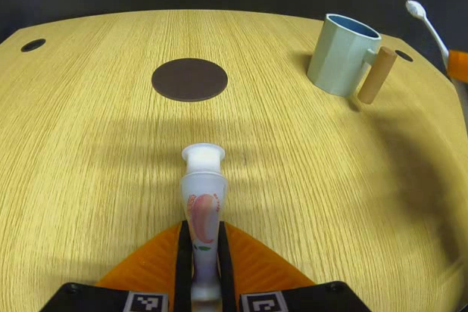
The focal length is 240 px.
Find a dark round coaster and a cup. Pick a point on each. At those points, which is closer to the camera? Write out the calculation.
Dark round coaster: pixel (189, 79), depth ≈ 29.0 cm
Cup: pixel (341, 54), depth ≈ 25.4 cm
Compare the depths: 25.4 < 29.0
Closer: cup
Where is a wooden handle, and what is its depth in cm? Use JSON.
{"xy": [375, 74], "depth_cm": 23.7}
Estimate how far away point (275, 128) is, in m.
0.242
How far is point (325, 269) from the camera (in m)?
0.146
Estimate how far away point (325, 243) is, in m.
0.161
